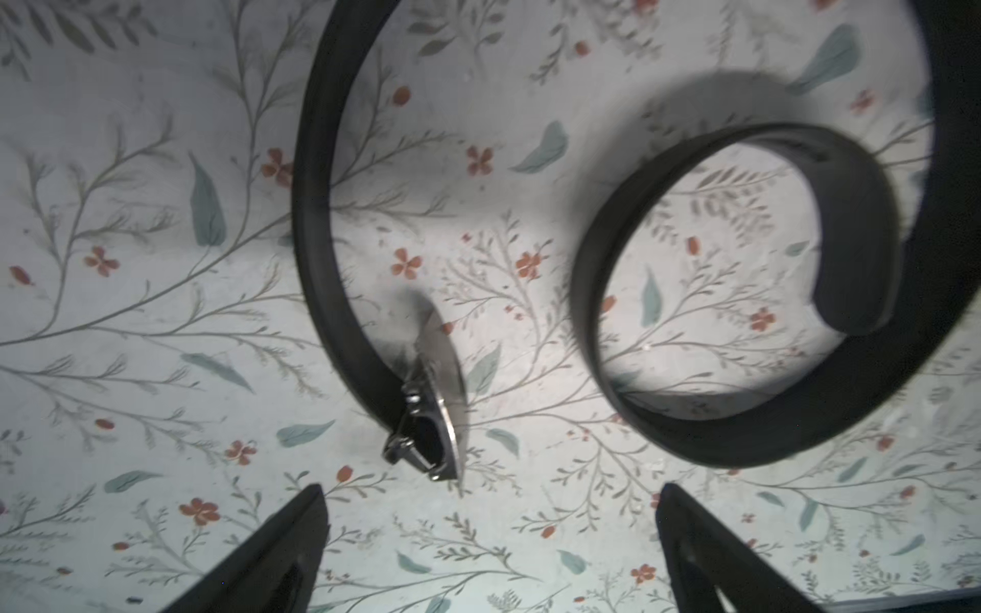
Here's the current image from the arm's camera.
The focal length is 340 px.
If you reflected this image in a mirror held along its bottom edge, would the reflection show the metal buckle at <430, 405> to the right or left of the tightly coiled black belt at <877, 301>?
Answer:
Left
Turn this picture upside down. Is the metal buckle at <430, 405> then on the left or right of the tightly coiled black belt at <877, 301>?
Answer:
Right
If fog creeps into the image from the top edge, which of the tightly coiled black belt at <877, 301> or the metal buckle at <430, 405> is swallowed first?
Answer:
The tightly coiled black belt
